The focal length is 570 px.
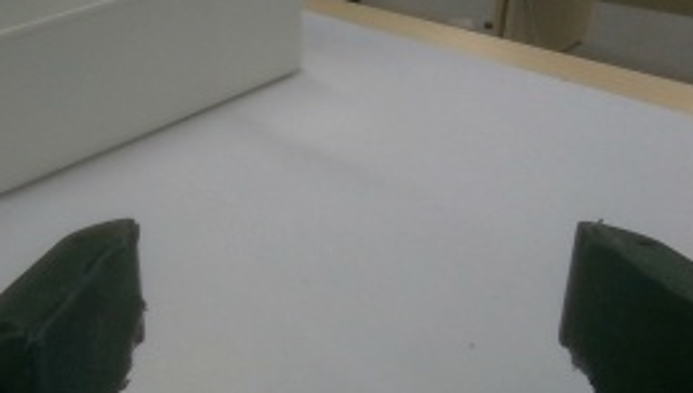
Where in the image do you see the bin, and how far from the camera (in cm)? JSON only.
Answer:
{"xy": [98, 56], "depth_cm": 32.8}

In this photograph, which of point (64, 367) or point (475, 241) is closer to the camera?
point (64, 367)

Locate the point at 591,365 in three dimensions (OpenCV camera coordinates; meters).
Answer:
(0.040, 0.028, 0.097)

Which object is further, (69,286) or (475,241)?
(475,241)

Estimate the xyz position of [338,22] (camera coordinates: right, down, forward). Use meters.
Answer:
(-0.008, -0.161, 0.537)

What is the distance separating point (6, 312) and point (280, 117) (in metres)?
0.336

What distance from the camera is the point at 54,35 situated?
0.305 metres

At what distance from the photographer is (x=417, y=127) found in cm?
37.7

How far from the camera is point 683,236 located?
0.285 meters

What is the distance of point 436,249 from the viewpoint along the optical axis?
28.1cm

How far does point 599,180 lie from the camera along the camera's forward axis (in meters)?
0.325

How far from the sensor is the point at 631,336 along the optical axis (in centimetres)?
8.7

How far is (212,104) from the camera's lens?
40.1 cm

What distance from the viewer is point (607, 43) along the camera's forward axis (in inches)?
86.99

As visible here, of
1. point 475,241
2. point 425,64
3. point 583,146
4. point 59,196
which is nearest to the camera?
point 475,241

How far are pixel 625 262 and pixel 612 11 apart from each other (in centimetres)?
237.2

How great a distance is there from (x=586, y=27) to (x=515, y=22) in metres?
0.666

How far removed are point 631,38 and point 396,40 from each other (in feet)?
6.550
